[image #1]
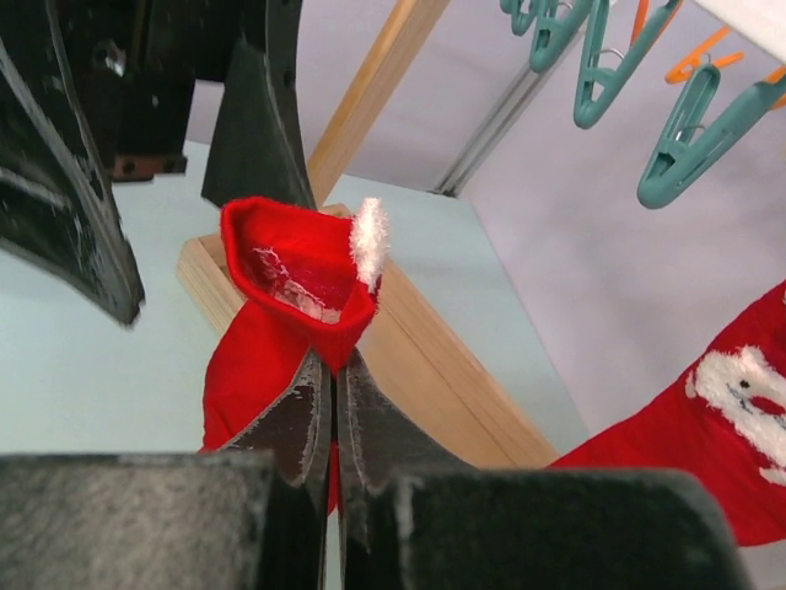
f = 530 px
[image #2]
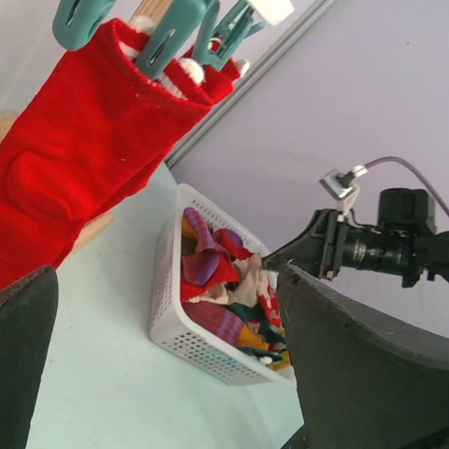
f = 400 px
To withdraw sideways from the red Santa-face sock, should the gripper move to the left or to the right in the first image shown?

left

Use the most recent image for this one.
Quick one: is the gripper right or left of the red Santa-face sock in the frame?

right

